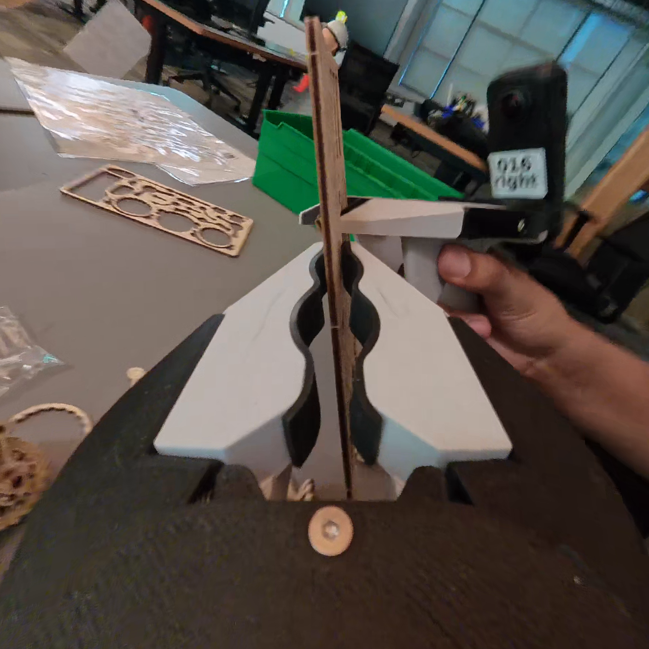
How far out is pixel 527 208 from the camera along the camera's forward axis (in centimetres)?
19.8

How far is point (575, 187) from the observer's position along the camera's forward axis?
4.580 meters

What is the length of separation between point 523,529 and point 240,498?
4.0cm

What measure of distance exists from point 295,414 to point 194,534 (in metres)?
0.025

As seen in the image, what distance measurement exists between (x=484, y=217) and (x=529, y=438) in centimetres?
13.3

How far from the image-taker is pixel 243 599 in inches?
1.93

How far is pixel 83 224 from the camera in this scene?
12.42 inches

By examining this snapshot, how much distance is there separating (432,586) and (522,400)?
0.130 ft

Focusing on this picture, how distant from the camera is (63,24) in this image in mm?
3141

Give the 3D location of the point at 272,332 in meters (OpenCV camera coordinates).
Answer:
(-0.012, 0.001, 0.090)

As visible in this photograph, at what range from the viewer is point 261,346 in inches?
3.41

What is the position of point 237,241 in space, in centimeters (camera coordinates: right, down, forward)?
(-9.2, -9.2, 39.0)

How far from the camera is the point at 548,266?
5.601 ft

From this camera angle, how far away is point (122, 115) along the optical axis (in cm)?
51.2

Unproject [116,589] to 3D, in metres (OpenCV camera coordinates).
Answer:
(-0.025, 0.031, 0.050)

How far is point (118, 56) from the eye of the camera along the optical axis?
206.6 cm
